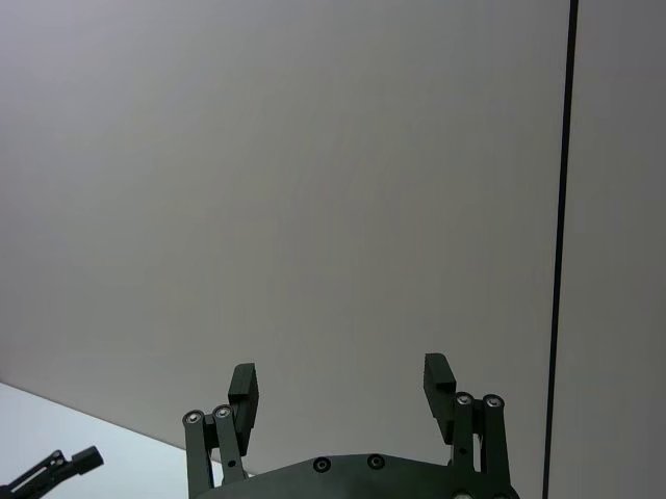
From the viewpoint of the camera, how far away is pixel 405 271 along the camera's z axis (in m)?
0.339

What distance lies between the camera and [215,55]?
360 millimetres

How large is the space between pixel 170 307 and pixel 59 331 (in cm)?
29.8

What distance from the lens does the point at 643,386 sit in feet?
0.924

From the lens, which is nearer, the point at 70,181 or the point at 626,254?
the point at 626,254

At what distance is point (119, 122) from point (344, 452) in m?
0.435

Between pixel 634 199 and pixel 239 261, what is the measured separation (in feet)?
1.089

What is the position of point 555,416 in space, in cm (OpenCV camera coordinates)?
(17.6, 13.1, 31.8)

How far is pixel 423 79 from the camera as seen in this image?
28.7 centimetres

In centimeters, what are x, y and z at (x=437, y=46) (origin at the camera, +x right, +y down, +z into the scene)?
(7.3, -13.8, 27.6)

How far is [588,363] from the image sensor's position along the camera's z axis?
0.294 meters

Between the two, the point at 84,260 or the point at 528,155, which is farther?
the point at 84,260

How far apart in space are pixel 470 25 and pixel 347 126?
0.110 metres

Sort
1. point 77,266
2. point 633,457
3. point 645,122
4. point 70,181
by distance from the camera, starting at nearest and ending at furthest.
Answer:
point 645,122 < point 633,457 < point 70,181 < point 77,266

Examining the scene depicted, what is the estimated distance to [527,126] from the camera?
0.874 ft

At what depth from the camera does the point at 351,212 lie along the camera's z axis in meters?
0.345

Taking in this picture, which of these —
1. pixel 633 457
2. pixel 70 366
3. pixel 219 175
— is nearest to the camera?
pixel 633 457

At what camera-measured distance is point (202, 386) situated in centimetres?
51.9

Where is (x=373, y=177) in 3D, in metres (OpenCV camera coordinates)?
(0.034, -0.058, 0.326)

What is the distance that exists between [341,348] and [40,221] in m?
0.493

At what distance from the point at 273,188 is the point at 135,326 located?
318 millimetres

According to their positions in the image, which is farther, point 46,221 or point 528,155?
point 46,221

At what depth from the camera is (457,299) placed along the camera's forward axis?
32.5 centimetres
